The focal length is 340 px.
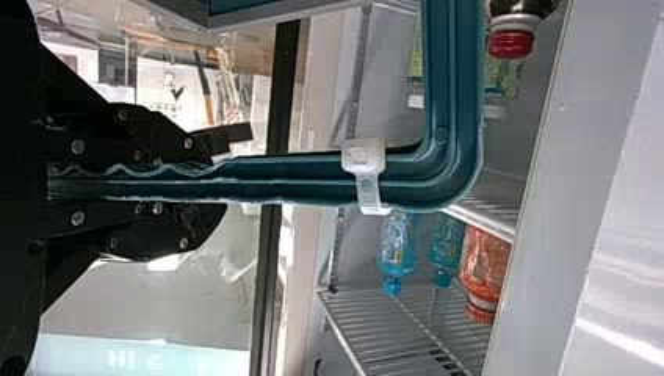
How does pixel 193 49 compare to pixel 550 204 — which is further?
pixel 193 49

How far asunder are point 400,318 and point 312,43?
0.529m

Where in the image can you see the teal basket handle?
[450,130]

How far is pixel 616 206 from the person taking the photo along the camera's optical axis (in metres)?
0.151

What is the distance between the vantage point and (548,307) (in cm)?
17.4

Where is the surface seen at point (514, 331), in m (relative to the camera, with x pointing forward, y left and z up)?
(0.190, -0.103, -0.082)

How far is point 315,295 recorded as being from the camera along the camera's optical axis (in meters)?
0.685

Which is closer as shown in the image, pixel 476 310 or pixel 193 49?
pixel 476 310

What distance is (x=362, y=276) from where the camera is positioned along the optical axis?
0.728m

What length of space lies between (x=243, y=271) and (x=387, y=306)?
0.302 m

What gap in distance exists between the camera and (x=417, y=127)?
0.689 m

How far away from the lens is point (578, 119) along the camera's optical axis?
0.161m

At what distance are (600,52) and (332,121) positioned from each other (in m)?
0.494

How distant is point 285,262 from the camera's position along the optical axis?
667 millimetres

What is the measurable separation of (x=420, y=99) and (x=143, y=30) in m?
0.498

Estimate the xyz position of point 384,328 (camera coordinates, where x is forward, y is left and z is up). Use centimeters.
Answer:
(60.0, -9.2, -25.2)

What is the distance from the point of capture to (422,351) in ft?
1.786

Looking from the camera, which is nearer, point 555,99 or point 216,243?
point 555,99
